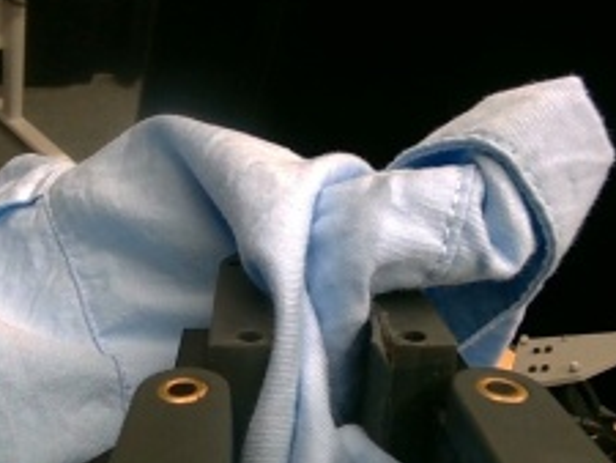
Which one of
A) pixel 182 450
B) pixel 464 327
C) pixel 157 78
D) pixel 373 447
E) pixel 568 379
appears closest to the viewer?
pixel 182 450

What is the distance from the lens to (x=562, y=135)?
0.10 m

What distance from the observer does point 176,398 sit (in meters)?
0.07

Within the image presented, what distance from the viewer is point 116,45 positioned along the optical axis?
2.34 meters

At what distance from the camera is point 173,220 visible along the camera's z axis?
4.80 inches

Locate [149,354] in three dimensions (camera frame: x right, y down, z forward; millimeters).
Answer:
(-29, 23, 106)

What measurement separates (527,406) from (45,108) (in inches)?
87.63

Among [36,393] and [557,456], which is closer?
[557,456]

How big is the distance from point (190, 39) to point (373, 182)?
1.16 meters

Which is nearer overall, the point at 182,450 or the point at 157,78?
the point at 182,450

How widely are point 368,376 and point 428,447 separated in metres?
0.01

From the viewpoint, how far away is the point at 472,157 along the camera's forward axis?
9.6cm

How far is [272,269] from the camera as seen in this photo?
8.8cm

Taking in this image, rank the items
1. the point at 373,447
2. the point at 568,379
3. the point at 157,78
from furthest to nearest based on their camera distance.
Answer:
the point at 157,78, the point at 568,379, the point at 373,447

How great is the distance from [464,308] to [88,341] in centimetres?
6.9

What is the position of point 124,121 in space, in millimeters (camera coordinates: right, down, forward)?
(-669, -399, 2133)

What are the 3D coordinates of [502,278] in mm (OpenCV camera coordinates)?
(30, 7, 95)

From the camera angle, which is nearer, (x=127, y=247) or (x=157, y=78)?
(x=127, y=247)

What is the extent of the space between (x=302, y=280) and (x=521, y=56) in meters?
0.86

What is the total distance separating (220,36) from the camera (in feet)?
3.79

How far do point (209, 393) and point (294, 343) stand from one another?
0.02 m

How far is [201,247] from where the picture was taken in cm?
11.8

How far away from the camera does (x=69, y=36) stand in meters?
2.15
